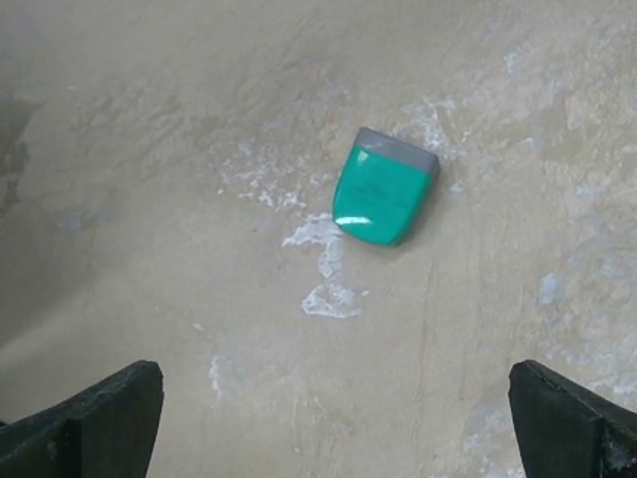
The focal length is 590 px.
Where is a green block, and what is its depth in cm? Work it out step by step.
Pixel: (387, 177)
Endpoints: (363, 238), (402, 142)
Size in the image = √((402 − 363)² + (238 − 142)²) = 104 px
Real size ≈ 5.1 cm
Depth = focal length × real size / size in the image = 590 × 5.1 / 104 = 28.9 cm
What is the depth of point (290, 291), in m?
0.328
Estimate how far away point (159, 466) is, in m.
0.347
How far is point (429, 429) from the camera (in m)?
0.311
